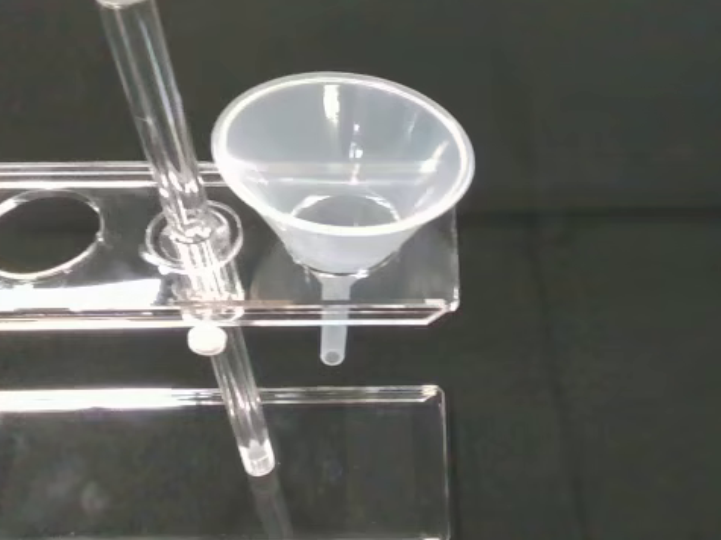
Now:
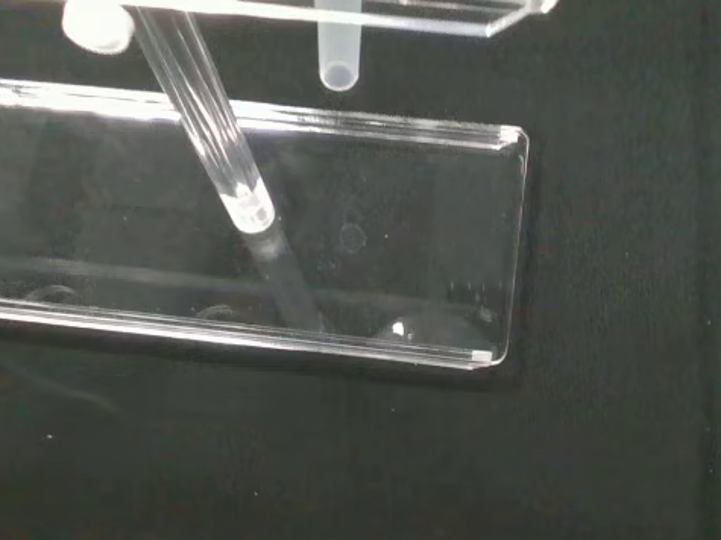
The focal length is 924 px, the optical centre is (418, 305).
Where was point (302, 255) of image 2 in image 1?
[298, 487]
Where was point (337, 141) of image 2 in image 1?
[311, 408]
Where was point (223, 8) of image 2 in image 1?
[287, 324]
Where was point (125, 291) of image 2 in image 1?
[169, 530]
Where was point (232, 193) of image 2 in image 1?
[248, 447]
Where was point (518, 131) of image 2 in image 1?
[435, 387]
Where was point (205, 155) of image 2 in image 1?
[235, 421]
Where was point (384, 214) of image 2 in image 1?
[351, 453]
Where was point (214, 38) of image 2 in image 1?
hidden
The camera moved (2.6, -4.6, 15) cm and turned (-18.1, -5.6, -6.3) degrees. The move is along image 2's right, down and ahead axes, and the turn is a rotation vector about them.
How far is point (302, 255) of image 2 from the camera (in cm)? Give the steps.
Same point in image 1: (298, 487)
Lens distortion: small
Without the rotation = (298, 487) rotated by (18.1, 5.6, 6.3) degrees = (387, 183)
Shift in x = 387 − 302 = 85 px
Pixels from centre = 387 − 418 = -31 px
Depth = (focal length × move right − pixels from centre × move ahead) / shift = (924 × 2.6 − (-31) × 15) / 85 = (2402.4 − (-465)) / 85 = 2867.4 / 85 = 33.7 cm
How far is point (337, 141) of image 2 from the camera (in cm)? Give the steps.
Same point in image 1: (311, 408)
Lens distortion: small
Without the rotation = (311, 408) rotated by (18.1, 5.6, 6.3) degrees = (407, 106)
Shift in x = 407 − 337 = 70 px
Pixels from centre = 407 − 418 = -11 px
Depth = (focal length × move right − pixels from centre × move ahead) / shift = (924 × 2.6 − (-11) × 15) / 70 = (2402.4 − (-165)) / 70 = 2567.4 / 70 = 36.7 cm
